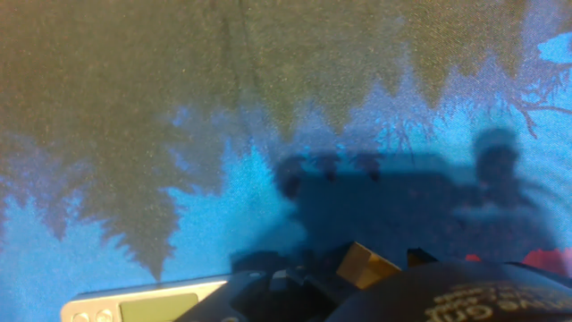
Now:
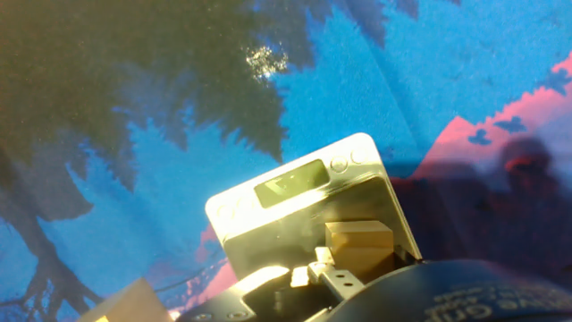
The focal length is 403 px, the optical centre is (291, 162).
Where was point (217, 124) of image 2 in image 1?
[102, 224]
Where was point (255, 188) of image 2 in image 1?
[120, 304]
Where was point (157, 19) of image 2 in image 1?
[69, 101]
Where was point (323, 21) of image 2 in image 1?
[240, 153]
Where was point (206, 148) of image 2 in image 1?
[84, 245]
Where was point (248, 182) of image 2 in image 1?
[117, 293]
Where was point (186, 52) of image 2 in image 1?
[90, 142]
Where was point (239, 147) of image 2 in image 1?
[119, 252]
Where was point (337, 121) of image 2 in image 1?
[228, 254]
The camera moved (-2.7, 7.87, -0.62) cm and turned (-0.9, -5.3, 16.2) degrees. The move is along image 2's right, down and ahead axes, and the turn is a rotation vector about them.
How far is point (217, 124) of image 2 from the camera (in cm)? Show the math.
Same point in image 1: (102, 224)
Lens distortion: small
Corrected for the turn = (102, 224) rotated by (0.9, 5.3, -16.2) degrees = (168, 259)
Disparity in y = 259 − 124 = 135 px
Pixels from centre = 259 − 162 = 97 px
Depth = (focal length × move down − pixels from centre × move ahead) ÷ disparity = (403 × 7.87 − 97 × (-0.62)) ÷ 135 = (3171.61 − (-60.14)) ÷ 135 = 3231.75 ÷ 135 = 23.9 cm
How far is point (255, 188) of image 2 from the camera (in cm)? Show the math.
Same point in image 1: (120, 304)
Lens distortion: small
Corrected for the turn = (120, 304) rotated by (0.9, 5.3, -16.2) degrees = (206, 328)
Disparity in y = 328 − 188 = 140 px
Pixels from centre = 328 − 162 = 166 px
Depth = (focal length × move down − pixels from centre × move ahead) ÷ disparity = (403 × 7.87 − 166 × (-0.62)) ÷ 140 = (3171.61 − (-102.92)) ÷ 140 = 3274.53 ÷ 140 = 23.4 cm
